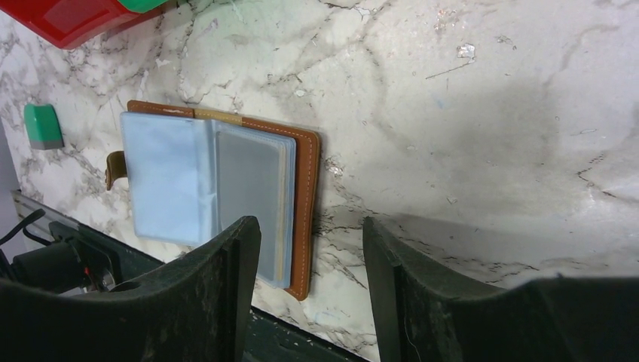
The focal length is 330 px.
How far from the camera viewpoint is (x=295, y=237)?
0.620 feet

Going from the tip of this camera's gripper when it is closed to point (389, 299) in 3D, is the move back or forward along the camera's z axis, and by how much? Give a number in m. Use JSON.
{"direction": "back", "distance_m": 0.061}

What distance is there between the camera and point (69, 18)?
0.723 feet

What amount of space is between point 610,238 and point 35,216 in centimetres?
65.0

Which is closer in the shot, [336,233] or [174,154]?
[336,233]

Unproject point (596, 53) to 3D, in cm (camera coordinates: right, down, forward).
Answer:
(8.8, -4.1, 10.3)

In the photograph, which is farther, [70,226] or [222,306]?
[70,226]

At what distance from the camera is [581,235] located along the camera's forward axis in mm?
116

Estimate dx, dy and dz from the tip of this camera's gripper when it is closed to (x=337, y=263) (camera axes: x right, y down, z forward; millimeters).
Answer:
(14, 27, 36)

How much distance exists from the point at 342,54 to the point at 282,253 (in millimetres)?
113

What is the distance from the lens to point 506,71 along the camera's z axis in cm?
11.8

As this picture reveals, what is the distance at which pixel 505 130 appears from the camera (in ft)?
0.402

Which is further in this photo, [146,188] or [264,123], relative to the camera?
[146,188]

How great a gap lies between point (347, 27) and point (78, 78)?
309 mm

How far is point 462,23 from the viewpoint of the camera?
122mm

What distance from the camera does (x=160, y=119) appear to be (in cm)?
21.3

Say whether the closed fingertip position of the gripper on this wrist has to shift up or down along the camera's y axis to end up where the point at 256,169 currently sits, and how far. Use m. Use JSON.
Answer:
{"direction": "up", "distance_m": 0.027}

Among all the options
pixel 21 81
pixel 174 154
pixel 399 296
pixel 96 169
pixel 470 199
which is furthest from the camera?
pixel 21 81

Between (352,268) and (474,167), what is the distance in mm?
84

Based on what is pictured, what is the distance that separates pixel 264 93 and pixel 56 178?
0.403 m

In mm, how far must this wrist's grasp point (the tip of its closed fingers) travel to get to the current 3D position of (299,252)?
47

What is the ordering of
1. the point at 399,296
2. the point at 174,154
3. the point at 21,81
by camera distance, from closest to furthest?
the point at 399,296
the point at 174,154
the point at 21,81

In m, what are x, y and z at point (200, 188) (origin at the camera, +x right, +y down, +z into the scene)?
(-0.082, 0.003, 0.221)

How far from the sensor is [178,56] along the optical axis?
0.734ft

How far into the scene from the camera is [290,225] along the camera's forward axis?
18.6 cm

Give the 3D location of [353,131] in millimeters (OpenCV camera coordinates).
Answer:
(16, -25, 160)

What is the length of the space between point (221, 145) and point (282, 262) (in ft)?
0.261
